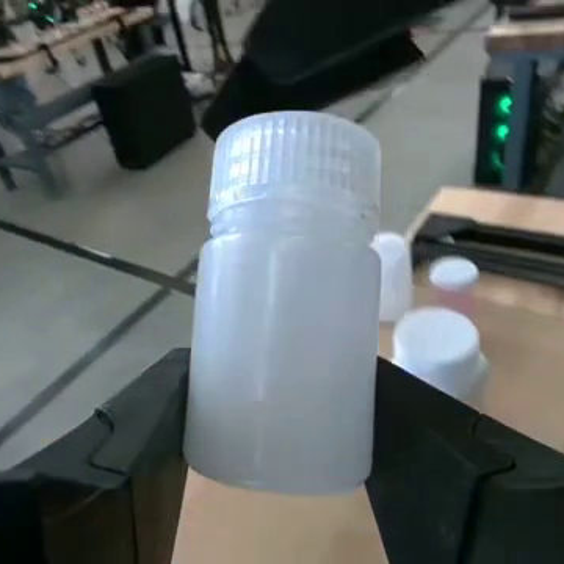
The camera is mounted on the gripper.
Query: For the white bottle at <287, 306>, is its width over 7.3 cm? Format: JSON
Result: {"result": false}
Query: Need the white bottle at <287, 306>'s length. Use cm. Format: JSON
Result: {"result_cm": 6.4}
